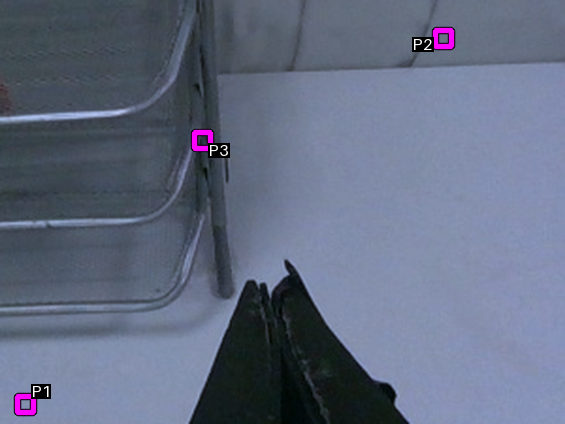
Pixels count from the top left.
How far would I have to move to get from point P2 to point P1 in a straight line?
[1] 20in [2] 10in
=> 1
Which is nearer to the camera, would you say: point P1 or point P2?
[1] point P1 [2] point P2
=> 1
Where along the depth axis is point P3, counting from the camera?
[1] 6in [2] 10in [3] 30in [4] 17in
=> 4
